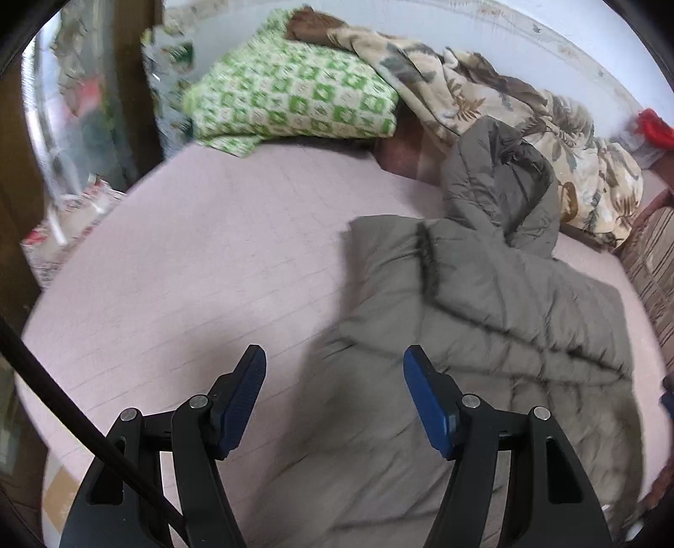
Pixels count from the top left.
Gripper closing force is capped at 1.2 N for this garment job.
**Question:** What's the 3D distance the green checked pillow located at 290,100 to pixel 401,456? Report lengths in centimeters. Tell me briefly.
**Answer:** Just about 56.7 cm.

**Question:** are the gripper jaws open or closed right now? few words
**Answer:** open

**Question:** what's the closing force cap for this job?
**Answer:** 1.2 N

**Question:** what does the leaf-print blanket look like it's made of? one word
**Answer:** fabric

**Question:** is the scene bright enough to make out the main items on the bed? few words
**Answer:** yes, well enough lit

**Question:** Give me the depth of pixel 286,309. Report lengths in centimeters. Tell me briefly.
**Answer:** I'd say 27.7 cm.

